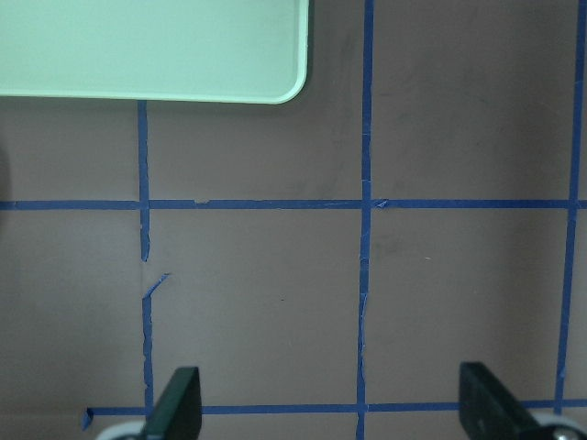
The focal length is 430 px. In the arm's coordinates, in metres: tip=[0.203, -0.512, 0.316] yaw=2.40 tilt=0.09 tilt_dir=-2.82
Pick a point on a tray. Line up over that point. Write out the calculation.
Tray: pixel (225, 50)
Spot straight below the gripper: (297, 265)
Gap right in the picture ≈ -0.072 m
Gap up in the picture ≈ 0.232 m
Picture right, in the arm's axes = (cos(yaw), sin(yaw)) = (cos(2.40), sin(2.40)) = (-0.737, 0.675)
Picture up, in the arm's axes = (-sin(yaw), cos(yaw)) = (-0.675, -0.737)
Move = gap right × picture right + gap up × picture up = -0.072 × (-0.737, 0.675) + 0.232 × (-0.675, -0.737) = (-0.104, -0.220) m
New position = tip + move = (0.203, -0.512) + (-0.104, -0.220) = (0.099, -0.732) m
Length of the move = √((-0.104)² + (-0.220)²) = 0.243 m
Lined up to begin with (within 0.02 m)? 0.243 ≥ 0.02, so no
